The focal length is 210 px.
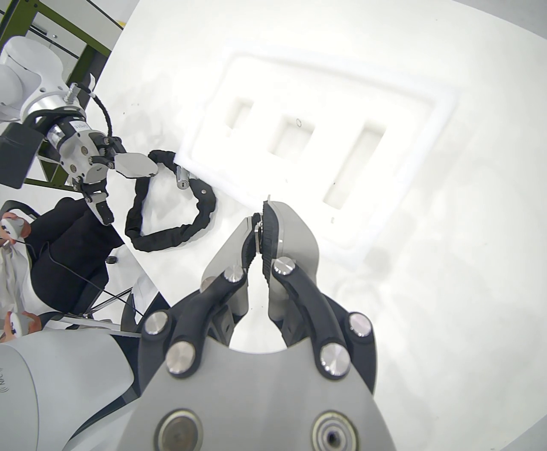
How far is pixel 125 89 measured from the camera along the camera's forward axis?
467 mm

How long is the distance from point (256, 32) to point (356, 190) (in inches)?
12.34

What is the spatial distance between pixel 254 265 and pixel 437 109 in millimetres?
302

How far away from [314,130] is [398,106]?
98mm

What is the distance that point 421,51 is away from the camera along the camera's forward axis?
0.220 metres

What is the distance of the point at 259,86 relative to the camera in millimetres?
281

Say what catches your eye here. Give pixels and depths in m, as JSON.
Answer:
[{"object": "keyhole", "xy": [183, 184], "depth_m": 0.328}]

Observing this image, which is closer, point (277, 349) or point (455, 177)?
point (455, 177)

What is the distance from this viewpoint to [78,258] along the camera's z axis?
2.066 feet

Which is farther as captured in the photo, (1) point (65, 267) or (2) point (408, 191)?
(1) point (65, 267)

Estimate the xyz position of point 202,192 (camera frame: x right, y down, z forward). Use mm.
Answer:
(-96, -43, 328)

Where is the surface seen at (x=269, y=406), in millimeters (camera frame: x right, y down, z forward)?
(2, 47, 50)

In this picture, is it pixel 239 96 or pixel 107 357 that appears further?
pixel 107 357

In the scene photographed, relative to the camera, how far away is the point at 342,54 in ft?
0.851

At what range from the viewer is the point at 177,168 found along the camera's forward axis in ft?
1.103

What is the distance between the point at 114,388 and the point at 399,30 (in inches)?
29.19

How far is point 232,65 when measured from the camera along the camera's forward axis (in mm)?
287

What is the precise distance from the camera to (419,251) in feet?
0.721
